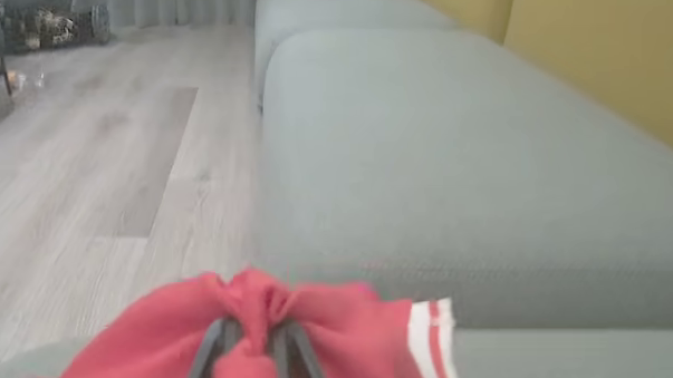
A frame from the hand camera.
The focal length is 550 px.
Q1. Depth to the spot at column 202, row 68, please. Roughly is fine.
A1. 2541 millimetres

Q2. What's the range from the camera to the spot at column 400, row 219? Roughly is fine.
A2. 586 millimetres

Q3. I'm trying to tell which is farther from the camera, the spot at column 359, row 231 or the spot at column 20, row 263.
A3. the spot at column 20, row 263

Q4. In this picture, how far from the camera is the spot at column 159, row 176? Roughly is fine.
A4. 1468 millimetres

